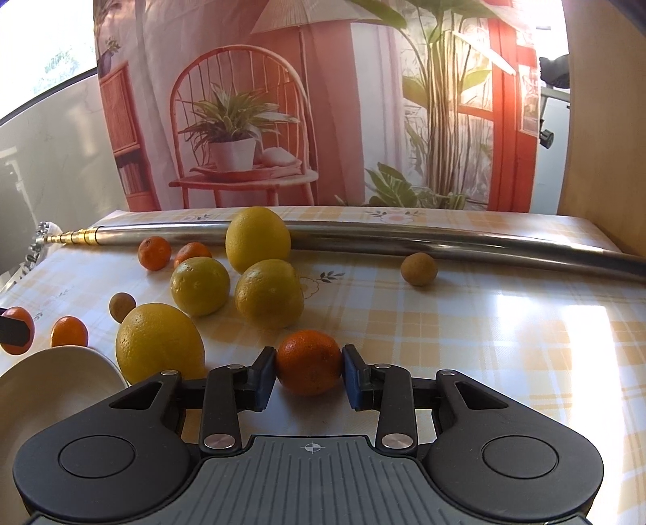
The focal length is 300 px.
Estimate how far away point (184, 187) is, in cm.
81.0
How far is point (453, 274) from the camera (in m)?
0.23
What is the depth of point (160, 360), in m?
0.14
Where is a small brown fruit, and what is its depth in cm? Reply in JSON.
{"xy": [418, 267], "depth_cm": 21.6}
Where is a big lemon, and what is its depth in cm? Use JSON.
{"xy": [158, 338], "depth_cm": 13.9}
